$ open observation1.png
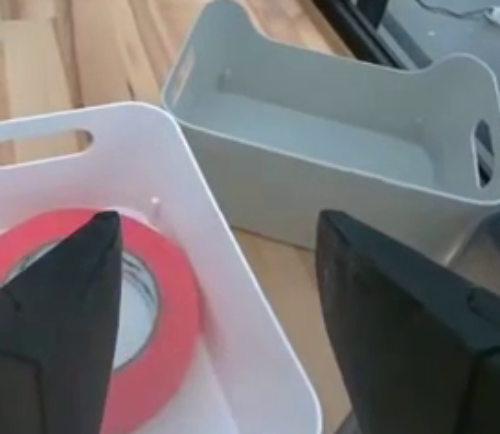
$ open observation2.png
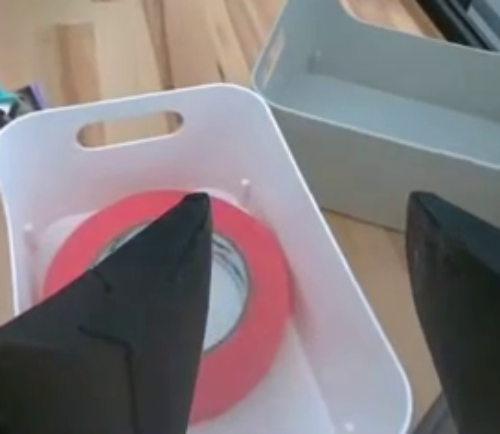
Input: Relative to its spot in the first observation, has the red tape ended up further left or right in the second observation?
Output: Right
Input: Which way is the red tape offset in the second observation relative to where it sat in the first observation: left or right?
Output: Right
